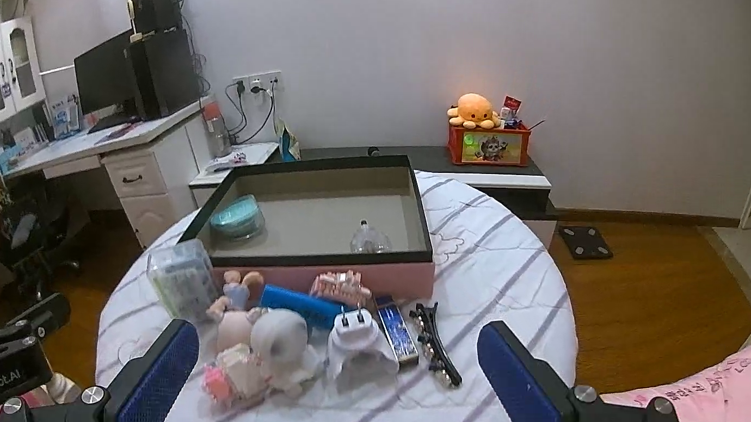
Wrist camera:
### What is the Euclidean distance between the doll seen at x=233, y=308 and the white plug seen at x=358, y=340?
12.8cm.

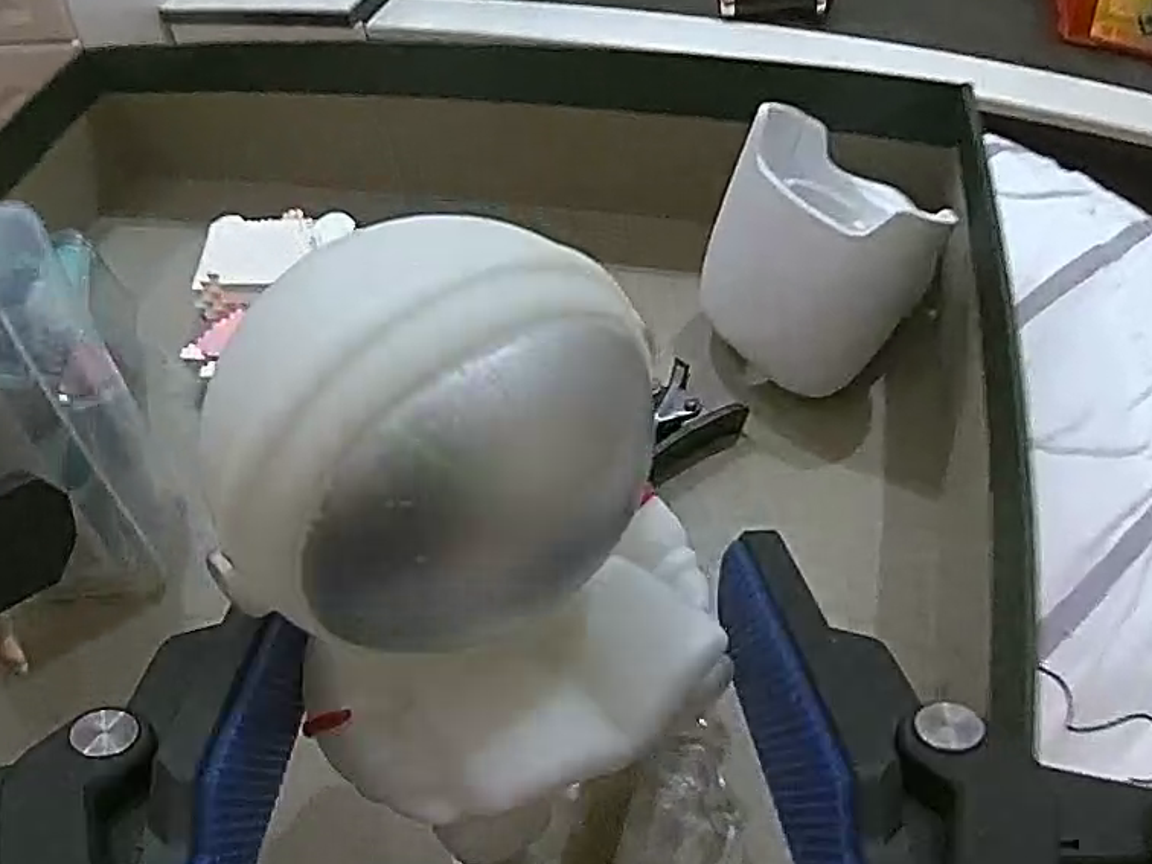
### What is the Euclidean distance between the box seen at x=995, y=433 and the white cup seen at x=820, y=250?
5.7cm.

